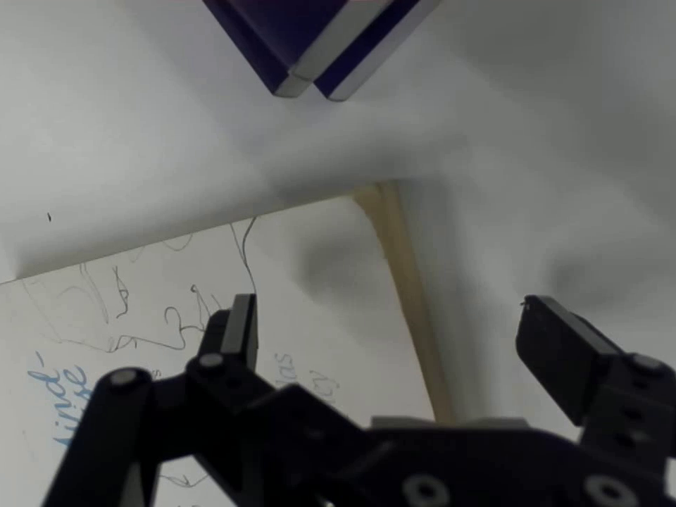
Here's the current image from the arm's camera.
The spot at (465, 205) is at a depth of 17.2 centimeters.
Checking the spot at (483, 246) against the spot at (153, 99), the one with less depth is the spot at (483, 246).
The distance between the camera and the spot at (574, 171) comes out to 15.9 centimeters.
The spot at (306, 320) sits 18.3 centimeters from the camera.
The distance between the camera and the spot at (632, 289) comes out to 16.1 centimeters.
The depth at the spot at (583, 290) is 16.6 centimeters.
